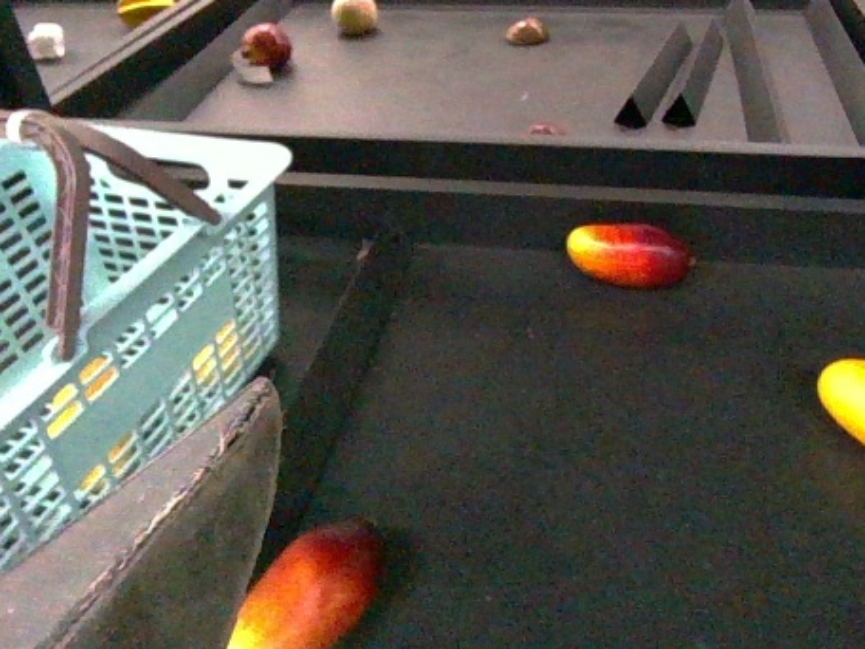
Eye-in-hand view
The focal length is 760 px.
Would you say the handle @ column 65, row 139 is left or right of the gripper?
Left.
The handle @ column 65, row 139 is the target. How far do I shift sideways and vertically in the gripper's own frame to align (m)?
Move 0.258 m left and 0.084 m down.
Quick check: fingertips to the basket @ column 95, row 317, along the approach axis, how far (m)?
0.268 m forward.
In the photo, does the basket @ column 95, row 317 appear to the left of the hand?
Yes.
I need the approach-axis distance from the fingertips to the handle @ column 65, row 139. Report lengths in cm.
About 30.0 cm, forward only.
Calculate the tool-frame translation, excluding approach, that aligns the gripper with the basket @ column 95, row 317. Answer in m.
You'd move 0.253 m left and 0.179 m down.
